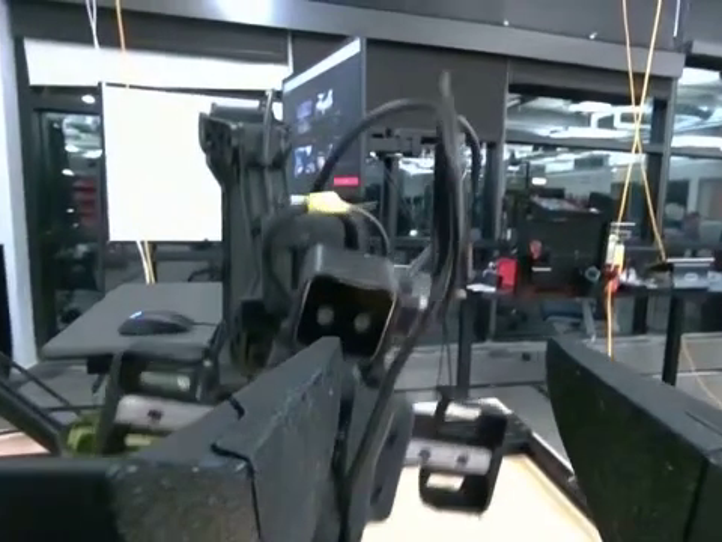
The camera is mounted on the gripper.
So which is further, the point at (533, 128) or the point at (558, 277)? the point at (533, 128)
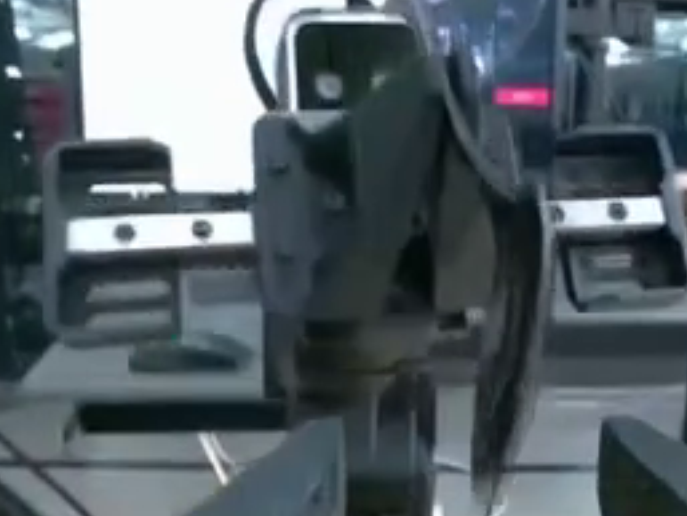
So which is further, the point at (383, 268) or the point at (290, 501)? the point at (383, 268)
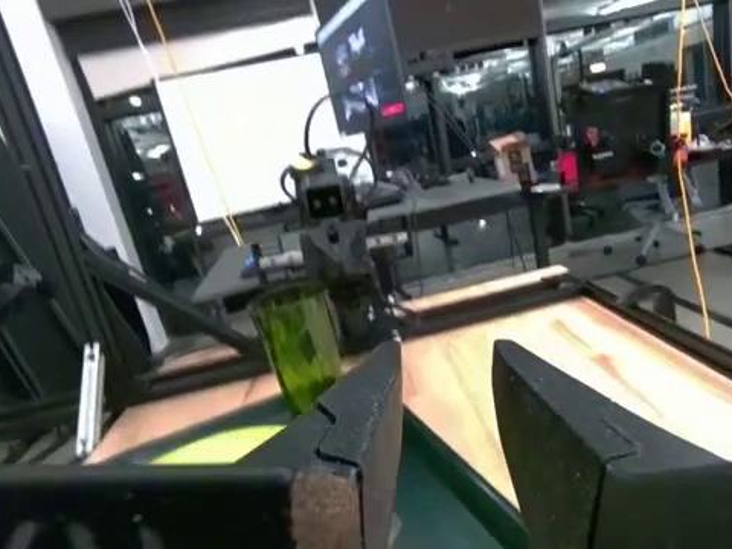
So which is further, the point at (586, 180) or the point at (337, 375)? the point at (586, 180)
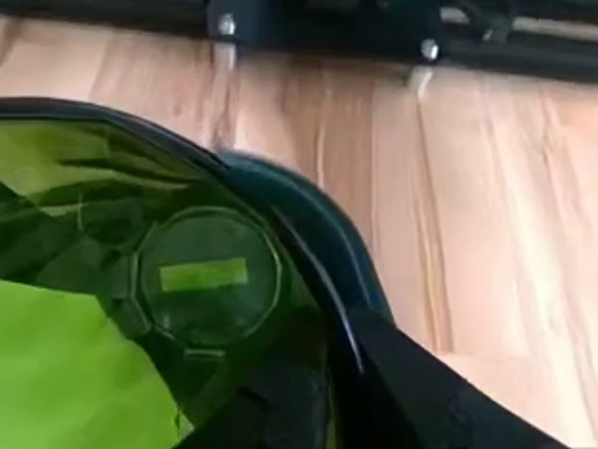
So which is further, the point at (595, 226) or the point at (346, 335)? the point at (595, 226)
